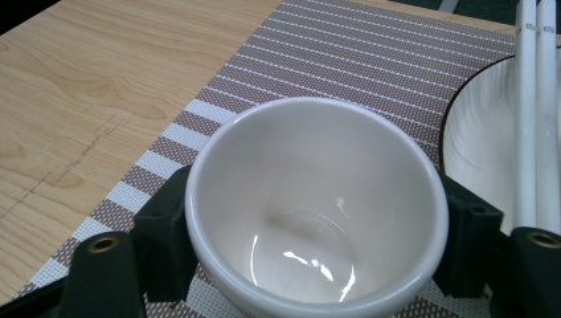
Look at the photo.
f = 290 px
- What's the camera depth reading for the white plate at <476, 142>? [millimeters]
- 145 millimeters
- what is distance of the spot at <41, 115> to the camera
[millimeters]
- 185 millimeters
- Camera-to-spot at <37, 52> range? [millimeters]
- 224 millimeters
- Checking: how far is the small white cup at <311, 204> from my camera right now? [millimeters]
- 114 millimeters
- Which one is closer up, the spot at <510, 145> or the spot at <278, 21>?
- the spot at <510, 145>
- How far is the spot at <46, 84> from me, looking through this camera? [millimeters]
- 202 millimeters
